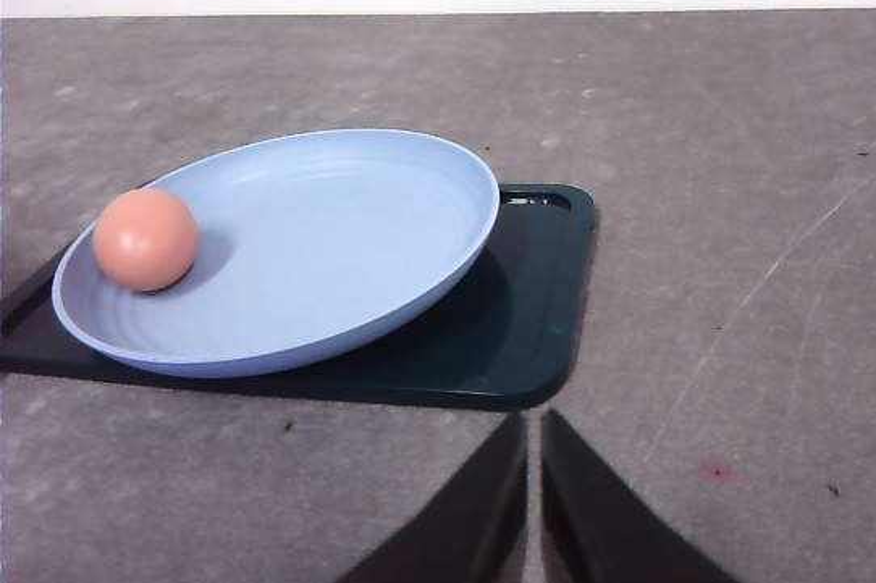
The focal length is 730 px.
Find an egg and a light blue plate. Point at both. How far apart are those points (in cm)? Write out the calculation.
Egg: pixel (146, 233), depth: about 32.1 cm
Light blue plate: pixel (340, 233), depth: about 37.2 cm
Gap in the image plane: about 7.1 cm
Depth gap = 37.2 - 32.1 = 5.1 cm
Distance = sqrt(gap in the image plane^2 + depth gap^2) = sqrt(7.1^2 + 5.1^2) = 8.7 cm
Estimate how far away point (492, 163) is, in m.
0.448
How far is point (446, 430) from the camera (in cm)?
27.2
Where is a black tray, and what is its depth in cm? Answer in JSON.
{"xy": [493, 348], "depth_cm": 30.1}
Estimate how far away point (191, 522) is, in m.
0.245
